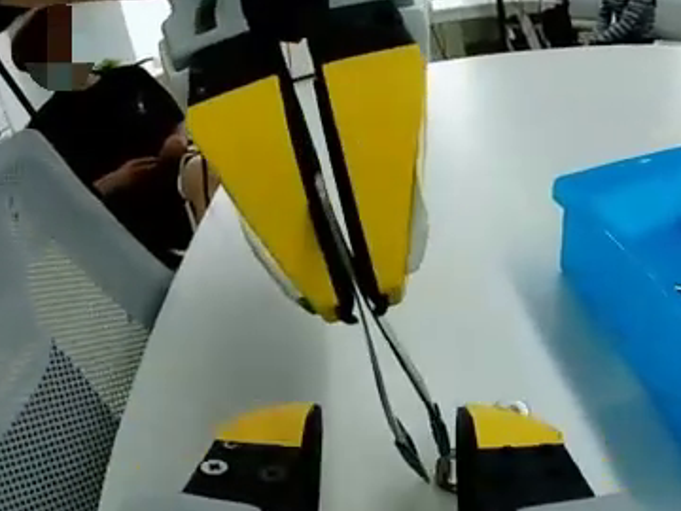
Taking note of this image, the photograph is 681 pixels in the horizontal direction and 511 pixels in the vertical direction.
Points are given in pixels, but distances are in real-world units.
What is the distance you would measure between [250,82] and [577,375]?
15.9cm

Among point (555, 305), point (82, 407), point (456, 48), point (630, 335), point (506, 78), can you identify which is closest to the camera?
point (630, 335)

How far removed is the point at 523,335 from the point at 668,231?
0.393ft

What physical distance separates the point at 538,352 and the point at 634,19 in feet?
7.020

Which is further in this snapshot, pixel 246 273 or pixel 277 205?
pixel 246 273

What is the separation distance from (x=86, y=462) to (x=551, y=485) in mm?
238

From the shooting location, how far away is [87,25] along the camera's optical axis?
3444 mm

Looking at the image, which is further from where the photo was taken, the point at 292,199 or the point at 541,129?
the point at 541,129

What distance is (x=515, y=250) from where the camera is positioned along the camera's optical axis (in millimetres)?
212

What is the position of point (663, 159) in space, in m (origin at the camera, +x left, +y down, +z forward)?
(-0.172, -0.049, 0.159)

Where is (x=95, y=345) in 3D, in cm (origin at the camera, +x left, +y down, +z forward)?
(16.4, 6.1, 22.5)

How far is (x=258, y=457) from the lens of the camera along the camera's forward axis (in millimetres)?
85

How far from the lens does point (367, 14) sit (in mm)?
80

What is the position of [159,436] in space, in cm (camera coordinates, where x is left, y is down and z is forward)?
(9.1, 8.9, 16.9)

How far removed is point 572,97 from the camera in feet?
1.249

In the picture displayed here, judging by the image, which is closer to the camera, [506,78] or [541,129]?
[541,129]

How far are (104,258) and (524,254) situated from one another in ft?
0.892

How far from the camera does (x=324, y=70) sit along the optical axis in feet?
0.237

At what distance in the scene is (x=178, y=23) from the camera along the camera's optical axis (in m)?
0.094

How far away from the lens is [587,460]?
0.111 m

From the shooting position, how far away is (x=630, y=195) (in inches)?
6.57

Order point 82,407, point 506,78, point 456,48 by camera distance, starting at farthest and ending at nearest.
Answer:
point 456,48 > point 506,78 > point 82,407
